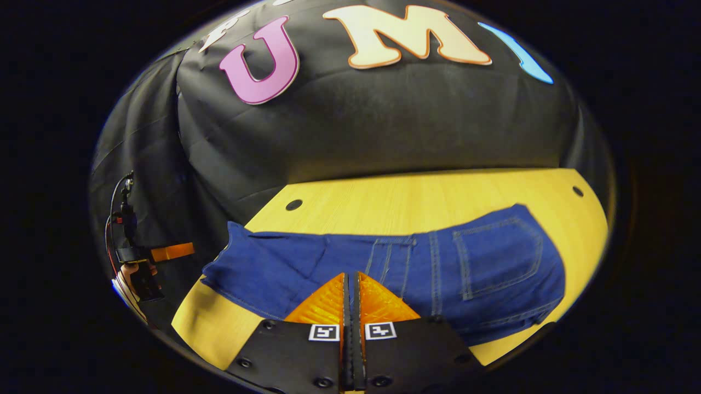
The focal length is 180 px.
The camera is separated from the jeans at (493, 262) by 164 mm.
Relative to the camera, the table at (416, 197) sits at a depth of 362 mm.
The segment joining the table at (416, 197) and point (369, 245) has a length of 165 mm.
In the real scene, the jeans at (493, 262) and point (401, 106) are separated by 364 mm, point to point.
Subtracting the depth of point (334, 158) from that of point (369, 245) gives -179 mm.
